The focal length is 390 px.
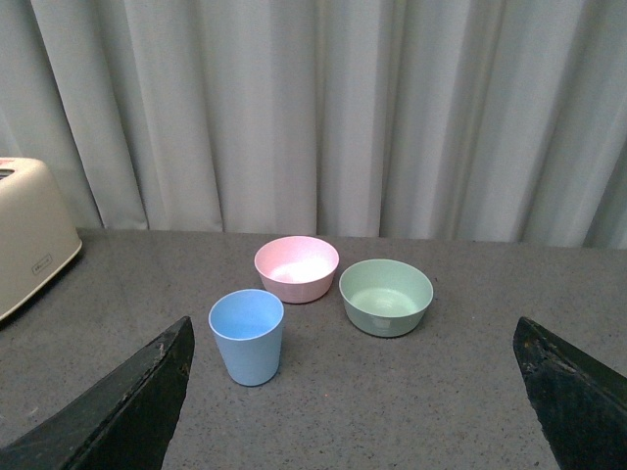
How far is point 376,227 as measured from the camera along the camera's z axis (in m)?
0.709

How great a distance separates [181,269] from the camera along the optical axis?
2.025 ft

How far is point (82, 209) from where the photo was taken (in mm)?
709

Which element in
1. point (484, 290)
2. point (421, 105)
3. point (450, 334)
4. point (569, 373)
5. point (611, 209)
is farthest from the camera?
point (611, 209)

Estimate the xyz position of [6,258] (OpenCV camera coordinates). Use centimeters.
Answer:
(-40.3, 2.4, 50.5)

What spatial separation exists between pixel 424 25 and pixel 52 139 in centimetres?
61.1

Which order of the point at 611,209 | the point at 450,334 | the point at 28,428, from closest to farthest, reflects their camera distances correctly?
the point at 28,428, the point at 450,334, the point at 611,209

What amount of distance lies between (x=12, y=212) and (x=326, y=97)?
18.47 inches

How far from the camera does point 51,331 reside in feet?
1.654

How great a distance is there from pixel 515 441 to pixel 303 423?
0.204 metres

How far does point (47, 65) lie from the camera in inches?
23.11

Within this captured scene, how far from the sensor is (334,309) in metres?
0.535

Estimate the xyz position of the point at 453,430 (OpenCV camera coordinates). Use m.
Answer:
(0.136, 0.187, 0.379)

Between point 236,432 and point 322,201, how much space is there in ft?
1.389

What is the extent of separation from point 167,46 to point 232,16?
0.102 metres

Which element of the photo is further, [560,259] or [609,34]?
[560,259]

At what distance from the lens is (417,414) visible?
1.295ft

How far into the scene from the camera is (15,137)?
0.624 meters

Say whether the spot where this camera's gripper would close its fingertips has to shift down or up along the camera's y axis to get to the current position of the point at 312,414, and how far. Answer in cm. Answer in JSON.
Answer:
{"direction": "down", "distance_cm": 15.6}

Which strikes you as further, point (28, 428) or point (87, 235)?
point (87, 235)

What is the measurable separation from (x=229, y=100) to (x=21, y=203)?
1.067 feet

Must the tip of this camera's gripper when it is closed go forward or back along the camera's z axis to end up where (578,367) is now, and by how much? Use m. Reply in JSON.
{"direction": "back", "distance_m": 0.022}

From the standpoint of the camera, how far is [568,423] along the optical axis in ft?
0.266

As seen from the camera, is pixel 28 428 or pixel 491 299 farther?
pixel 491 299

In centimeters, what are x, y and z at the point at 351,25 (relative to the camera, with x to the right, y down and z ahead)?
(5.2, -30.1, 54.6)

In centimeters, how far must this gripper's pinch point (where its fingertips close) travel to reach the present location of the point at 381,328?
39.1

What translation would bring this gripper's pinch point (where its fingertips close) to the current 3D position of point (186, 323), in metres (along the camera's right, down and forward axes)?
(-0.040, -0.001, -0.003)
